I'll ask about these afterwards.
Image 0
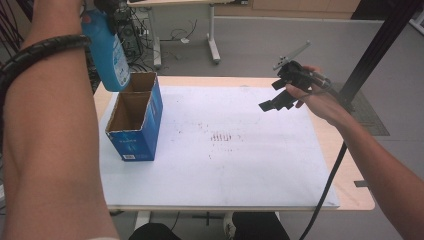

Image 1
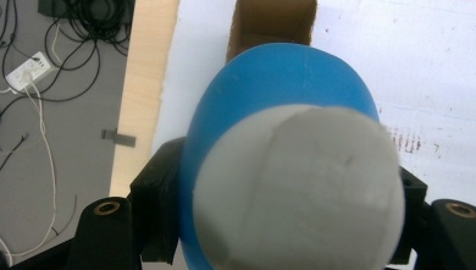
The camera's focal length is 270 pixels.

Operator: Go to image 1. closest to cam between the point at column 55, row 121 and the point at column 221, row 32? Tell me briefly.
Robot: the point at column 221, row 32
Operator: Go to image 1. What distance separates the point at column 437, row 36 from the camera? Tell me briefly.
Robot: The camera is 0.468 m from the point at column 437, row 36.
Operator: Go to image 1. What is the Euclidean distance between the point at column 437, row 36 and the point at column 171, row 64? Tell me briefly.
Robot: Roughly 0.482 m in a straight line.
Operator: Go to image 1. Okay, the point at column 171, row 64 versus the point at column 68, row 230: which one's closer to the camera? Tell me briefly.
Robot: That would be the point at column 171, row 64.
